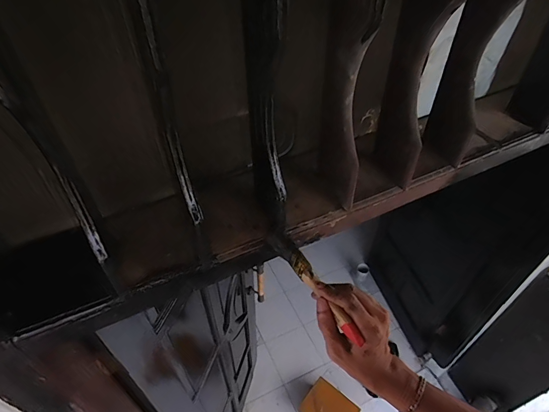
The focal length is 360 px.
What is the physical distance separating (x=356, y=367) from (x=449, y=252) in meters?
1.783

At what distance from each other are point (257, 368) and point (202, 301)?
3.988 ft

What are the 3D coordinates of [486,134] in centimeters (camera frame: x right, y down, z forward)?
(35.5, -11.9, 60.1)

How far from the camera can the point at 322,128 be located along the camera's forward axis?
0.485m

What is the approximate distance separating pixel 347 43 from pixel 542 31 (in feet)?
1.506

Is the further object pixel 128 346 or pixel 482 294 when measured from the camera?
pixel 482 294

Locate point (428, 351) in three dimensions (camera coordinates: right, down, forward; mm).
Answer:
(926, 878, 2153)

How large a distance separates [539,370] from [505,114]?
147.8cm

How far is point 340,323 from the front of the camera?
0.400m

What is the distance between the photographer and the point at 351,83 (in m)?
0.391

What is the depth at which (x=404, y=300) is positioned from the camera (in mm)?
2227

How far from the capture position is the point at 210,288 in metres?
1.328

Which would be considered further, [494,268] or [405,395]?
[494,268]

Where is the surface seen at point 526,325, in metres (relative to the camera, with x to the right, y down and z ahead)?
(1.065, 0.506, 1.511)

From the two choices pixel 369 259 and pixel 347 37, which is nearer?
pixel 347 37

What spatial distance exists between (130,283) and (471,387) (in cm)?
209.0

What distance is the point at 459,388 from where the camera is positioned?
2026 millimetres

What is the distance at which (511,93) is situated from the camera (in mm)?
636

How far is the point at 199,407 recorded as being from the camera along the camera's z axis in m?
1.503

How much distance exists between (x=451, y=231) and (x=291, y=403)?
1354mm

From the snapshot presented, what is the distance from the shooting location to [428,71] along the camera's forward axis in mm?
581

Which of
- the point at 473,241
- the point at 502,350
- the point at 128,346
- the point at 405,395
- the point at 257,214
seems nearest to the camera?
the point at 405,395

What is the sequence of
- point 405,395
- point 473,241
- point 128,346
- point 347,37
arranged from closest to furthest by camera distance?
point 347,37 → point 405,395 → point 128,346 → point 473,241
